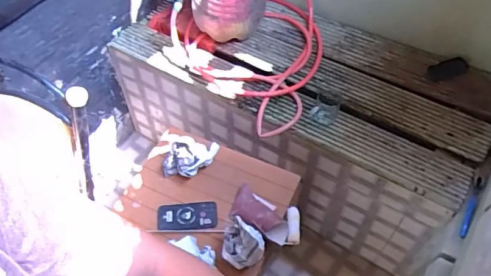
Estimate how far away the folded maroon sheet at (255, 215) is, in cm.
120.7
